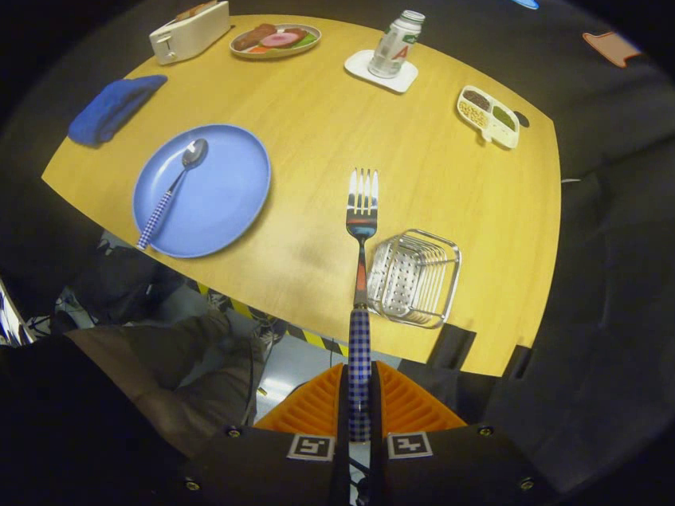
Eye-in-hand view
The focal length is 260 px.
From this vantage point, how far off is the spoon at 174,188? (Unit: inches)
11.7 inches

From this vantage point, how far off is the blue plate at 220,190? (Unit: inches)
12.4 inches

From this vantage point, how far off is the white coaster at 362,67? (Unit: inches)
14.5 inches

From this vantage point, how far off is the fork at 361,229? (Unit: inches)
6.8 inches

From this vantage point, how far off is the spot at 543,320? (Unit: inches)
14.0 inches

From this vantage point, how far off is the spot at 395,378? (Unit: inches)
4.5 inches

